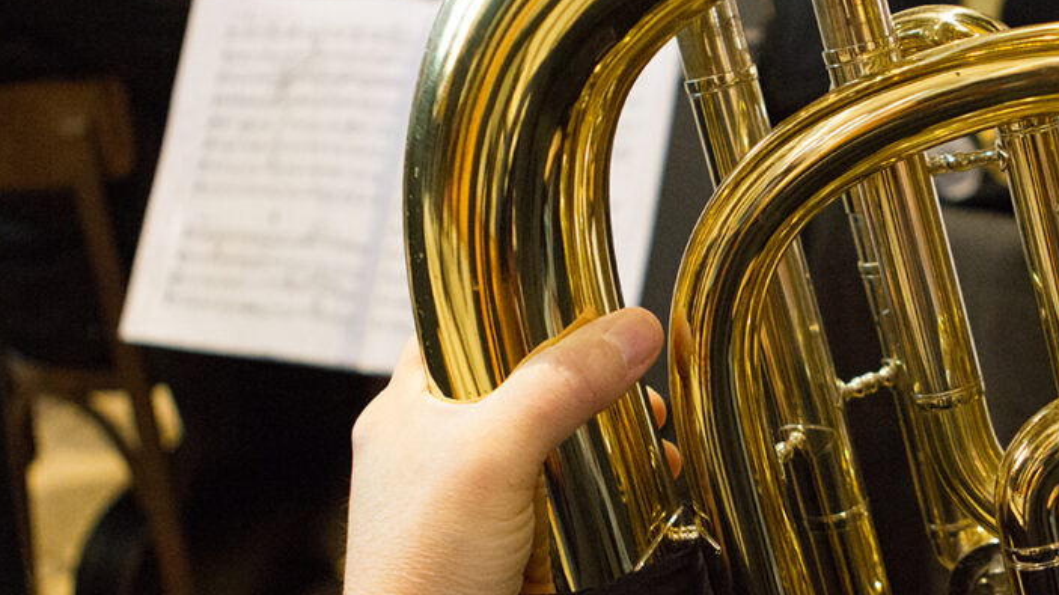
A string stretched from the chair leg seen at (x=170, y=556) to the sheet music seen at (x=320, y=176) would measure 0.63 metres.
